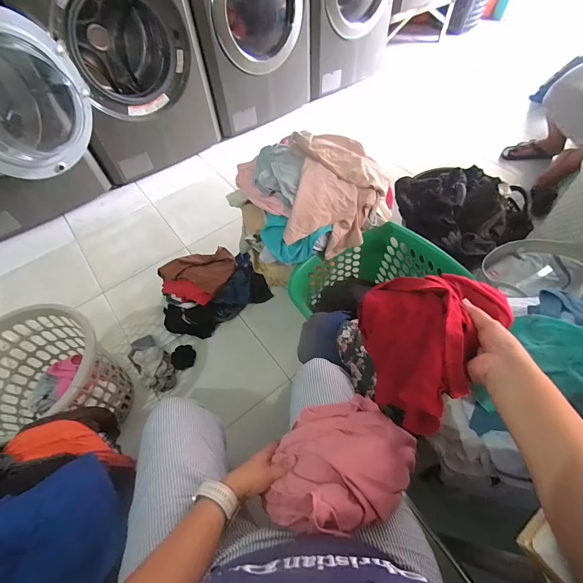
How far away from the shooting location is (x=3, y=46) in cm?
109.0

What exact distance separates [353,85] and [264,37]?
0.68 m

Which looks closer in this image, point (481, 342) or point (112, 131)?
point (481, 342)

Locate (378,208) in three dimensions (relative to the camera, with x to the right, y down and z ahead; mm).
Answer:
(232, -220, 835)

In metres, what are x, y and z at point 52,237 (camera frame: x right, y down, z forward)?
(-1.144, -0.257, 1.498)

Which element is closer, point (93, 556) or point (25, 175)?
point (93, 556)

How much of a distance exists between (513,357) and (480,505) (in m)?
0.75

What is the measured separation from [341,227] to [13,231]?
1.61 metres

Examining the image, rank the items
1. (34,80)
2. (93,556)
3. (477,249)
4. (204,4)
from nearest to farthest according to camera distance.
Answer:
(93,556) < (477,249) < (34,80) < (204,4)

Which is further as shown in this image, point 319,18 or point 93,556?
point 319,18

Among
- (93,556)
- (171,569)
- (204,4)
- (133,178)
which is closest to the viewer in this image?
(171,569)

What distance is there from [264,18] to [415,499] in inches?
93.67

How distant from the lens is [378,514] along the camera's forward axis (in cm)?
40.7

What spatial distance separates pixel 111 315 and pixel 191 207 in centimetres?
65.9

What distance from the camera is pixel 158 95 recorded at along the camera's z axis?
153.2 cm

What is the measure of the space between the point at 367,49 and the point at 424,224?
5.170 feet

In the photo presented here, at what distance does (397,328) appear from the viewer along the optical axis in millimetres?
472

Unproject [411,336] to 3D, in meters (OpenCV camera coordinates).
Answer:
(0.173, 0.065, 0.453)

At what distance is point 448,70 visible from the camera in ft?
7.20

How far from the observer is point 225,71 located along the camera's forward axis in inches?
63.13

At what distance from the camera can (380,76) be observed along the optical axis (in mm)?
2205

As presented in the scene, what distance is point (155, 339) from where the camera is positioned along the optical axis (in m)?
1.20

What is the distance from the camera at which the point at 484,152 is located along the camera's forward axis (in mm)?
1656
